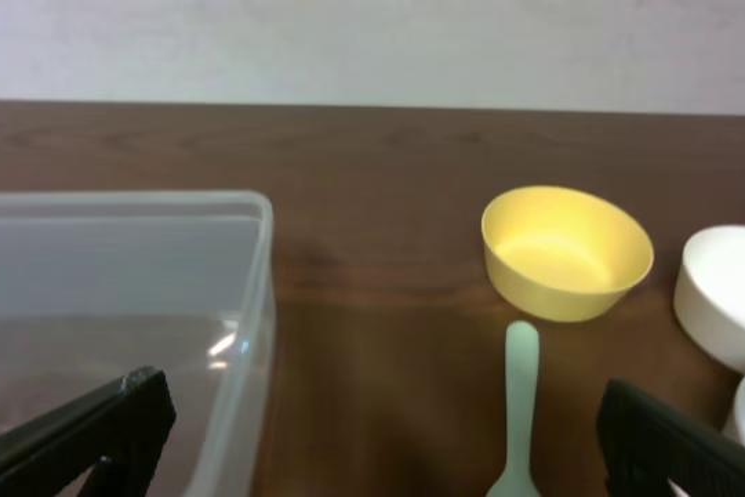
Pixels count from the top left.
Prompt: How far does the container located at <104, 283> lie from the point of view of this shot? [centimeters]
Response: 30.1 centimeters

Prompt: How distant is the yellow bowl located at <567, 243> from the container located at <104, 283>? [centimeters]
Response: 35.7 centimeters

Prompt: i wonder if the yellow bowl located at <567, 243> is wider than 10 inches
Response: no

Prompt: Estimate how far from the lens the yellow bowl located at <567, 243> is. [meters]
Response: 0.381 meters

